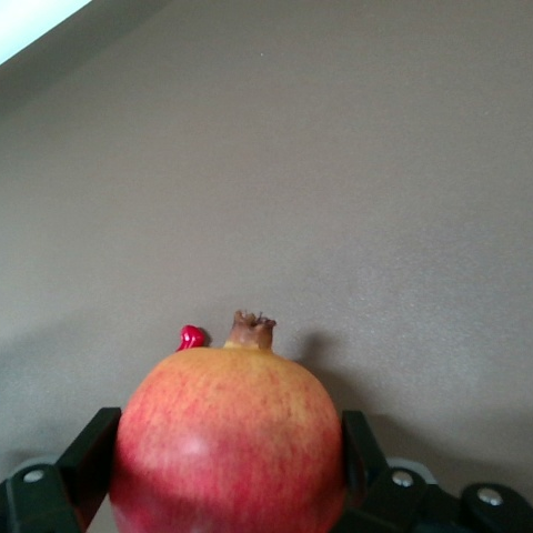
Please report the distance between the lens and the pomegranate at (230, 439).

113 millimetres.

